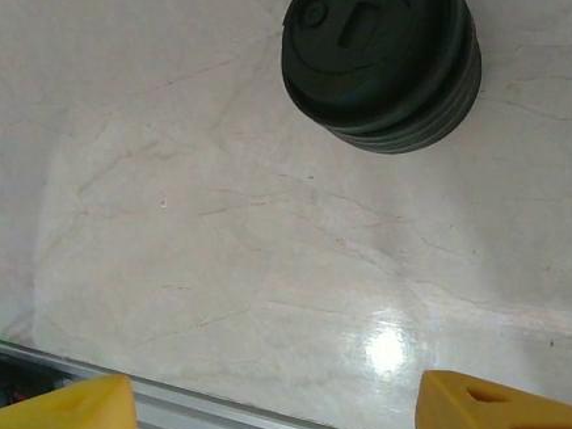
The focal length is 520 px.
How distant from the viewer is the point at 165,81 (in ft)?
1.23

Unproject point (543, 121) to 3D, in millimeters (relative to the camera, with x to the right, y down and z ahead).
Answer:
(136, -49, 276)

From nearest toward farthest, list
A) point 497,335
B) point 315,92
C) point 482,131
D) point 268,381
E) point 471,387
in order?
1. point 471,387
2. point 315,92
3. point 482,131
4. point 497,335
5. point 268,381

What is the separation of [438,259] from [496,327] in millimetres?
52

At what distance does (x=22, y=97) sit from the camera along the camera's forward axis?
0.44 meters

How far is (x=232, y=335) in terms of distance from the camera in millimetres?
403

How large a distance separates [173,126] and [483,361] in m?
0.26

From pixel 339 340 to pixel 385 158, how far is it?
0.13 meters

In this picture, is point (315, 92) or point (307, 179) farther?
point (307, 179)

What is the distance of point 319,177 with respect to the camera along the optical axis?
339 millimetres

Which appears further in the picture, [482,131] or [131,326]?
[131,326]

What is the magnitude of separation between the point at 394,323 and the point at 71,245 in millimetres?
295

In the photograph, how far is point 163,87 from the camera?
0.38m

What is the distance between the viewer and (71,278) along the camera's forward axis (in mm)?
472

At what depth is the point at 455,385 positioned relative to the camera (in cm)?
8.3

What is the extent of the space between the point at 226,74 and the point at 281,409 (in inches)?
10.02

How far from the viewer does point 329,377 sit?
372 millimetres

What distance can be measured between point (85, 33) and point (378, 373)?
1.103 ft

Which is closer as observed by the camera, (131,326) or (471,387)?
(471,387)

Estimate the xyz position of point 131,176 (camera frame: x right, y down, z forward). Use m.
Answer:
(-0.124, -0.031, 0.410)

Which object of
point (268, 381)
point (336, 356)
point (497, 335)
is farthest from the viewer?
point (268, 381)

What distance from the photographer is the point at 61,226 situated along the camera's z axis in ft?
1.51

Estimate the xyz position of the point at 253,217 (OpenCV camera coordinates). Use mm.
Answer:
(-23, 2, 369)
